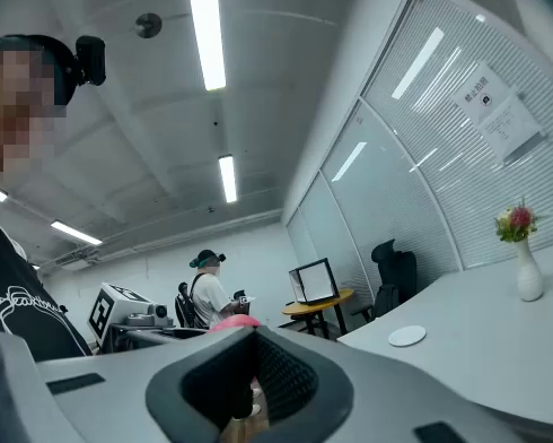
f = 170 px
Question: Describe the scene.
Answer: This is a wide-angle view of a white room with long ceiling lights and a ribbed glass partition on the right. A white table holds a vase of flowers and a flat white disc, with a dark chair and a yellow-orange table beyond it. One person stands close on the left, and another in a white shirt and dark cap stands farther back.

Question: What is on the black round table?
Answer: The table is yellow-orange; a dark-framed white panel is on it.

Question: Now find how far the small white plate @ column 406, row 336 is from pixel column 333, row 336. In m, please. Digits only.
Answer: 2.35

